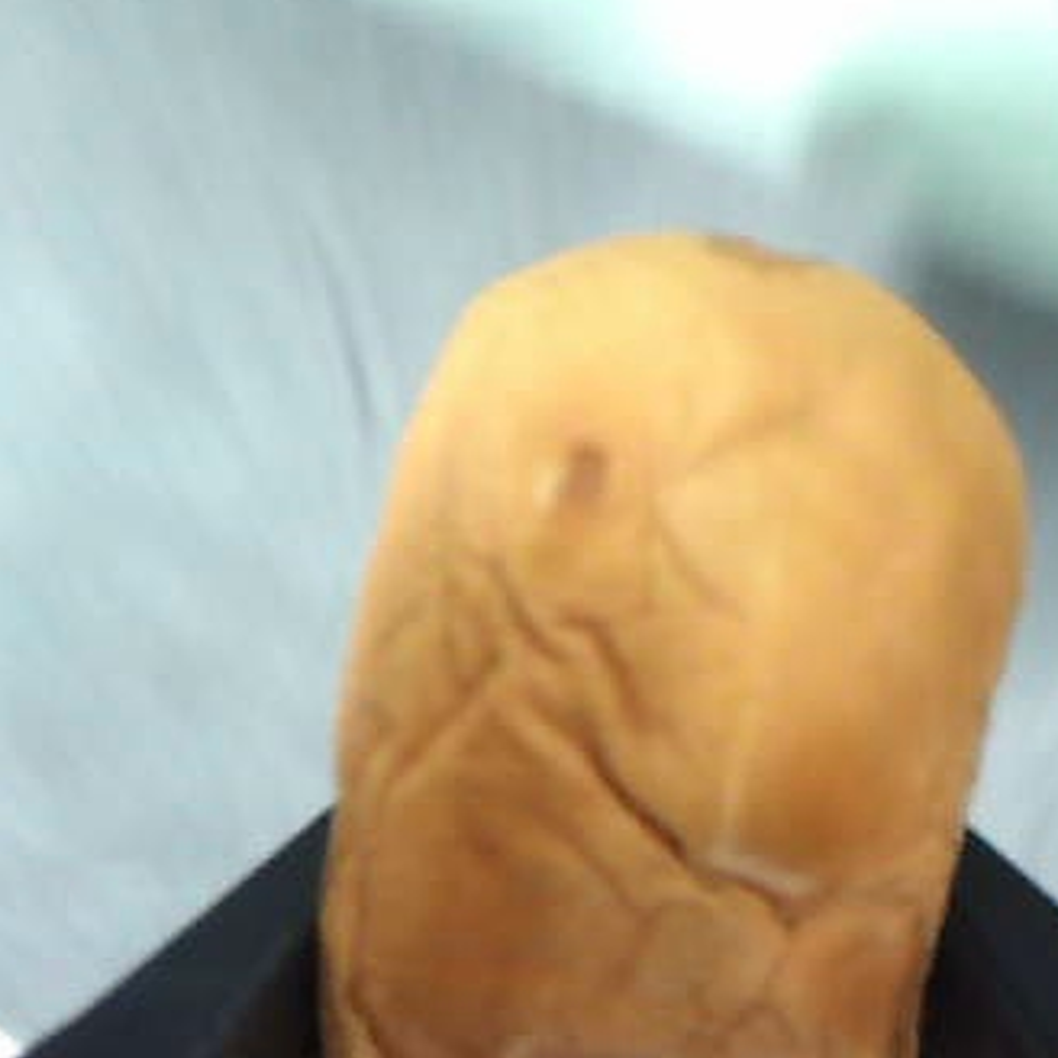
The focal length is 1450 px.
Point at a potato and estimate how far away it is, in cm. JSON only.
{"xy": [666, 766], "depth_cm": 8.6}
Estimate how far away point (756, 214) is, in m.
0.21
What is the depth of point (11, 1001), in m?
0.28
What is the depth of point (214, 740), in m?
0.25
